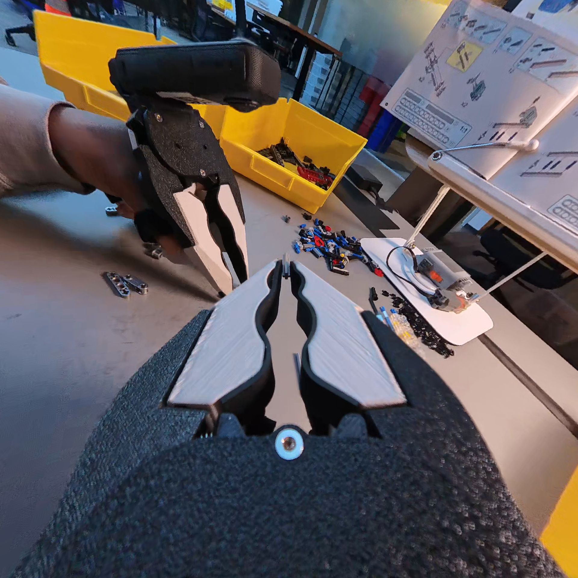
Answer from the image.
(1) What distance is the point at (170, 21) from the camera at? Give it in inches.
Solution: Around 169.2 inches.
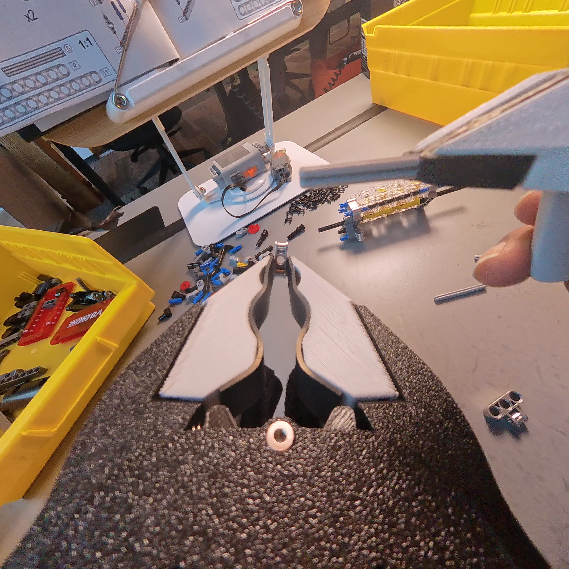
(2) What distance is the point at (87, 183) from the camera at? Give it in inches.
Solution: Around 81.9 inches.
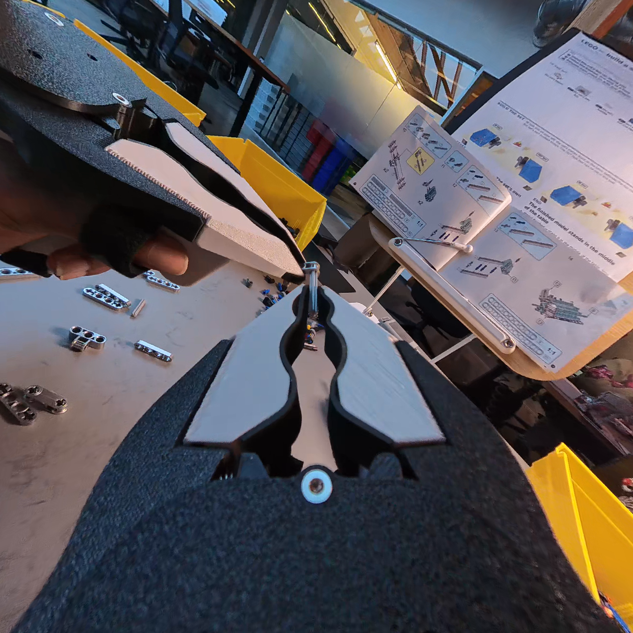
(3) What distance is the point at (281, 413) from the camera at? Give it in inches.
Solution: Around 2.7 inches.
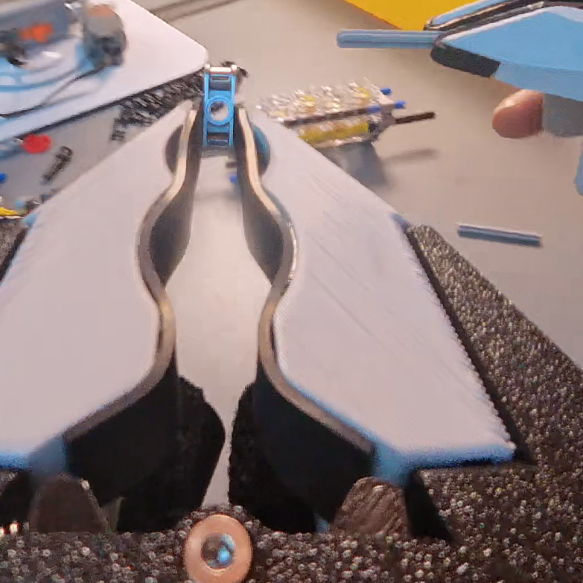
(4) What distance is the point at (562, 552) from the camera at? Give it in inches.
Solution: Around 2.6 inches.
